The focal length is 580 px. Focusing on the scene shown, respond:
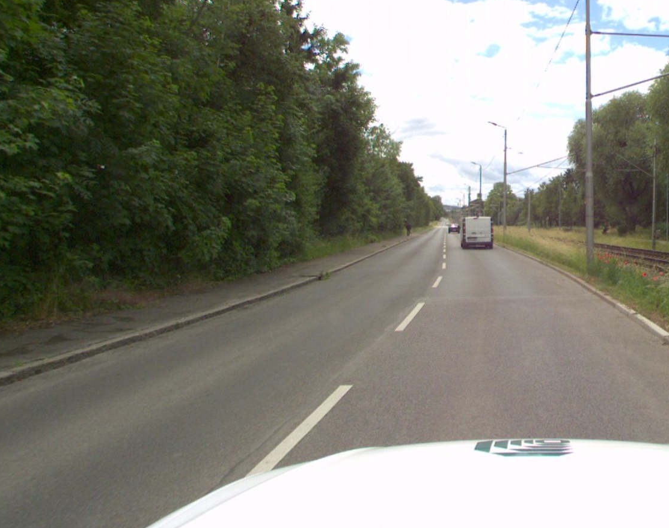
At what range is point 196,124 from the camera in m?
16.8

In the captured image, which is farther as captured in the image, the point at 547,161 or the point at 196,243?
the point at 547,161

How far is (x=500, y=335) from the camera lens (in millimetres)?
7816

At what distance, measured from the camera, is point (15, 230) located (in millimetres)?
10082

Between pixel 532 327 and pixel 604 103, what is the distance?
218ft

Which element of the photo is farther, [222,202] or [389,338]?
[222,202]

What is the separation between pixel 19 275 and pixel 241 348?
13.6 ft

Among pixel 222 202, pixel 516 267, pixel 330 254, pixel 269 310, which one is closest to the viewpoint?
pixel 269 310

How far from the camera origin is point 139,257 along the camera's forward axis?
43.0 ft

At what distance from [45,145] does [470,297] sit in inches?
298

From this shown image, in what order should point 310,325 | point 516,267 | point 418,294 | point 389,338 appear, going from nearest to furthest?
point 389,338
point 310,325
point 418,294
point 516,267

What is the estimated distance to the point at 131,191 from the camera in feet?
38.6

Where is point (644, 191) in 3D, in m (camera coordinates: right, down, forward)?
(37.42, -8.49, 63.89)

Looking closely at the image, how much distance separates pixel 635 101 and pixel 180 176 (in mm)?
63241

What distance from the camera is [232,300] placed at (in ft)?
42.6

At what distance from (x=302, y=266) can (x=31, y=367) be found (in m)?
14.2

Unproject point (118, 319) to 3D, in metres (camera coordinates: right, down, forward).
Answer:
(-3.13, 0.82, 10.65)

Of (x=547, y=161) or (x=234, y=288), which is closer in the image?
(x=234, y=288)

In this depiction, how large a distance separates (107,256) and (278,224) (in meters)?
6.62

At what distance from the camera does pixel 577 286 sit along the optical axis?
1289cm

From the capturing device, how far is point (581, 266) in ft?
52.2

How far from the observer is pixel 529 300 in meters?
11.0

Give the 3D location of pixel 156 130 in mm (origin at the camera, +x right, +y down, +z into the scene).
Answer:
(-3060, -2480, 12121)
